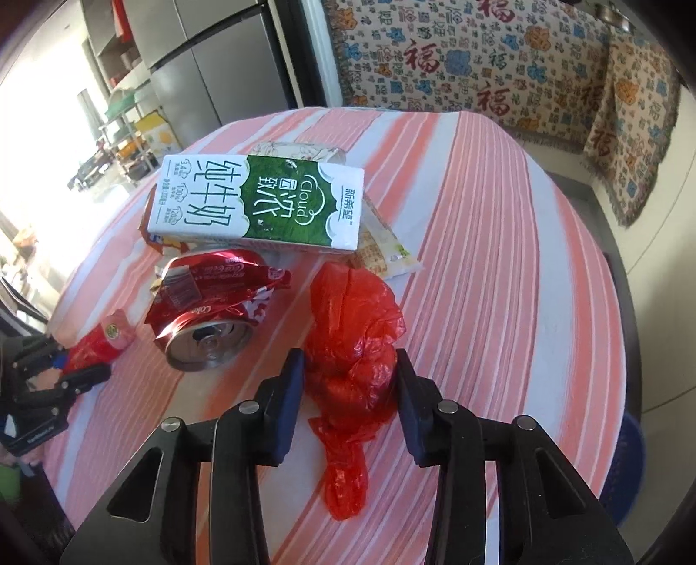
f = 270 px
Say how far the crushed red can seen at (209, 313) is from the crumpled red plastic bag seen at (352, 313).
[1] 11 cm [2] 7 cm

[2] 7 cm

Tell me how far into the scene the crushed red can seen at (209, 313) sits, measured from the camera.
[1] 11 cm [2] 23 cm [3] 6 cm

[1] 11 cm

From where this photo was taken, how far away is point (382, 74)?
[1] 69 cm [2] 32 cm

[1] 69 cm

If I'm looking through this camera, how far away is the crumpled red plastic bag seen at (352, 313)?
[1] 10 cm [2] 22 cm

[1] 10 cm

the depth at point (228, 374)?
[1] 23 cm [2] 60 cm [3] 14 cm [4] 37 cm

[3] 14 cm

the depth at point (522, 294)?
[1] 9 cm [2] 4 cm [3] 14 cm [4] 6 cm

[3] 14 cm

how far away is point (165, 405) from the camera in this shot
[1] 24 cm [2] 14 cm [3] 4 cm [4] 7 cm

[2] 14 cm

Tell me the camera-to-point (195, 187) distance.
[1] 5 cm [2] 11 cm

[2] 11 cm

